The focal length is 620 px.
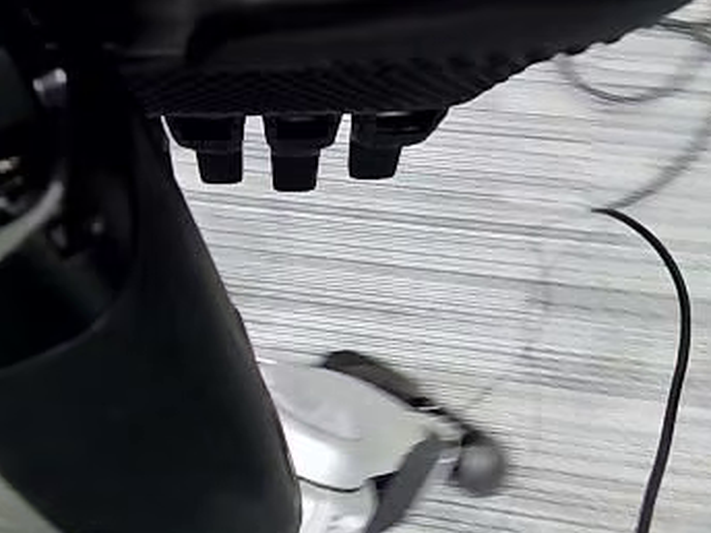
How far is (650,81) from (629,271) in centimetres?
20.8

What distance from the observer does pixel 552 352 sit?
0.67 metres

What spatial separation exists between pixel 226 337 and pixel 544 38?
5.0 centimetres

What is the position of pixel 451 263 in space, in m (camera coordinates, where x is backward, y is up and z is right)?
(-0.683, 0.002, 0.098)

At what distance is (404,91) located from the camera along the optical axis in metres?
0.08

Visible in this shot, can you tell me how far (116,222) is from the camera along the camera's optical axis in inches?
2.37

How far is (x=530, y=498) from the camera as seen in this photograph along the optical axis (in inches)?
24.94

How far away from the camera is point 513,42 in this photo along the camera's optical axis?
6.8 centimetres

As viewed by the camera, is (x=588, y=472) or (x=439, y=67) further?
(x=588, y=472)

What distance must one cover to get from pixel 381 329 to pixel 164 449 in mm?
590

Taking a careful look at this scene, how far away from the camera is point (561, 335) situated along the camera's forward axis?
672 millimetres

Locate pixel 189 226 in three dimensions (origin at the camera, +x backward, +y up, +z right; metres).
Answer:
(-0.074, 0.005, -0.020)

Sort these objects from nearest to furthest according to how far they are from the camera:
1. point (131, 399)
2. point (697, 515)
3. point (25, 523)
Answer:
1. point (131, 399)
2. point (25, 523)
3. point (697, 515)

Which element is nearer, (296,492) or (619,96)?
(296,492)

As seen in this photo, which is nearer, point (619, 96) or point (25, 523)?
point (25, 523)

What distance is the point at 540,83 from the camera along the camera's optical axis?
73.1 centimetres

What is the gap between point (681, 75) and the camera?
0.73m

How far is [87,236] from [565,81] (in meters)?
0.74

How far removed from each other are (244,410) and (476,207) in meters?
0.63

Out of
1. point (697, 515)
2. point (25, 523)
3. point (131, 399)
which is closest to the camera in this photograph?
point (131, 399)

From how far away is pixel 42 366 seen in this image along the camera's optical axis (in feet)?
0.20

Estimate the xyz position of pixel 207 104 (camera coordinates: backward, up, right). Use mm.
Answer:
(-77, 20, -19)

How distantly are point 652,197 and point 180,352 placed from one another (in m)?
0.72
